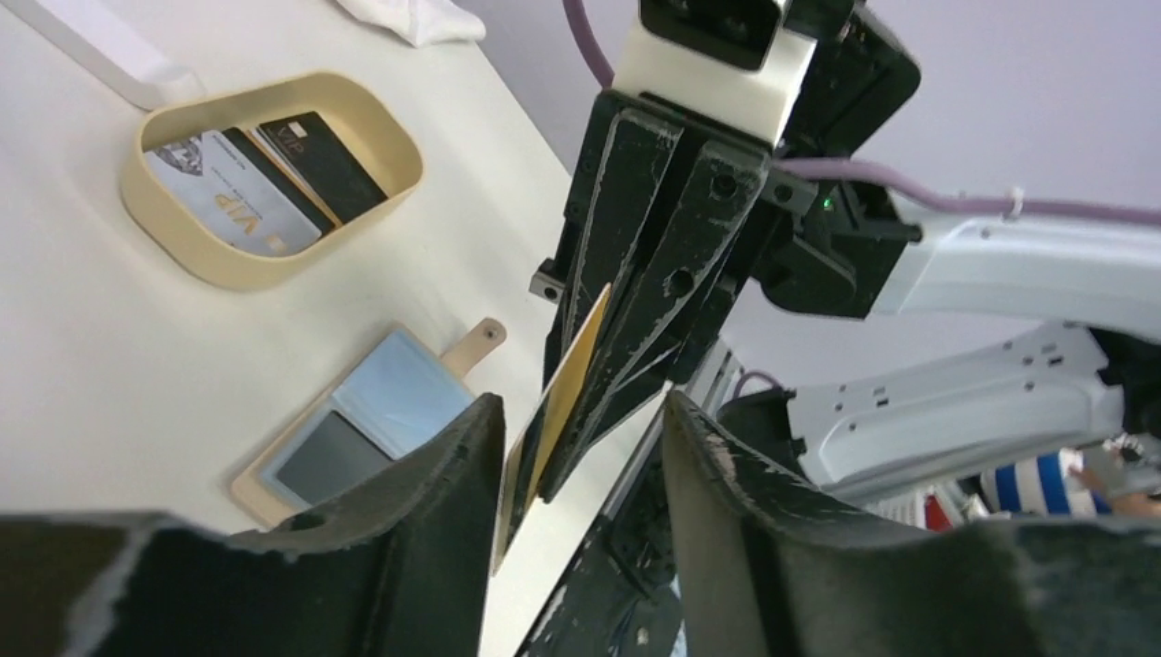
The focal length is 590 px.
the credit card at (542, 444) observed depth: 181 mm.
the dark card at (300, 136) length: 80 mm.
